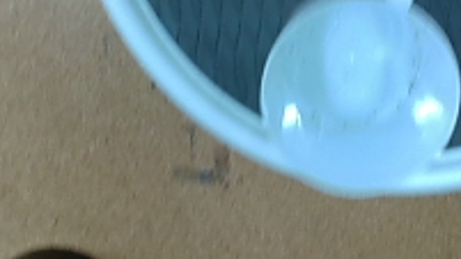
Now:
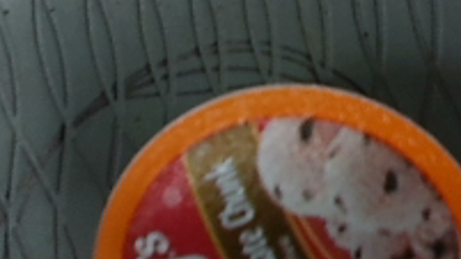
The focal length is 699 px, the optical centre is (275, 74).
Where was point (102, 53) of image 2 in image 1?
out of view
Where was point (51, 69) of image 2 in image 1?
out of view
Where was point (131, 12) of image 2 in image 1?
out of view
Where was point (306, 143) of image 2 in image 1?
out of view
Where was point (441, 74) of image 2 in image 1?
out of view
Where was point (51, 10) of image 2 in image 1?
out of view
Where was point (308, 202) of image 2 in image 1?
out of view
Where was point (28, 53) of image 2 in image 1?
out of view
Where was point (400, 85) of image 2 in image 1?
out of view
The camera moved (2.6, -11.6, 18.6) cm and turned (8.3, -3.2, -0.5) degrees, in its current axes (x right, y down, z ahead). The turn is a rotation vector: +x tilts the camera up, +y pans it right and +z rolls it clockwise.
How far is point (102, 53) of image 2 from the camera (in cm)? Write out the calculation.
Match in image 1: out of view, so can't triangulate
Depth by eye ≈ 13.3 cm
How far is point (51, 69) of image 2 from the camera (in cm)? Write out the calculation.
Match in image 1: out of view, so can't triangulate
Depth by eye ≈ 13.4 cm
